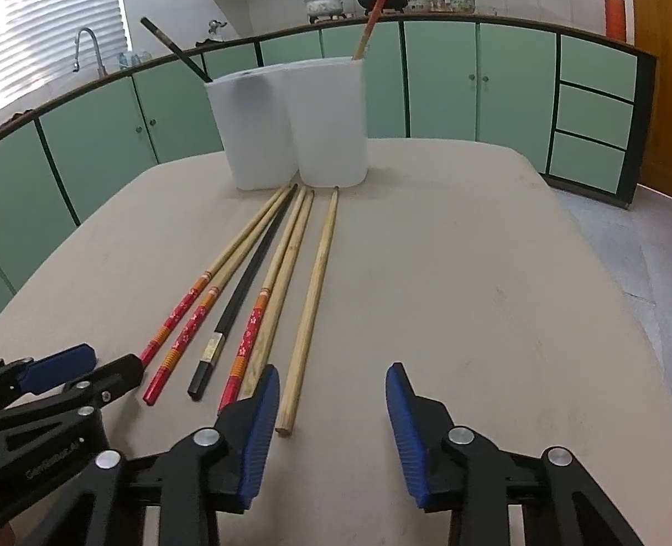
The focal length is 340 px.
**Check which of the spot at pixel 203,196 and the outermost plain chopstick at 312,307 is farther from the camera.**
the spot at pixel 203,196

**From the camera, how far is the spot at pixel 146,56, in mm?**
approximately 1557 mm

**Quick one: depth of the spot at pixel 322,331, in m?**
approximately 0.179 m

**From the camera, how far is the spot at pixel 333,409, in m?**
approximately 0.142 m

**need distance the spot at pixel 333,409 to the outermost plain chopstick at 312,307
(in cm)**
approximately 6.5 cm

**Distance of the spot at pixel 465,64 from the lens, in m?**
approximately 1.252 m

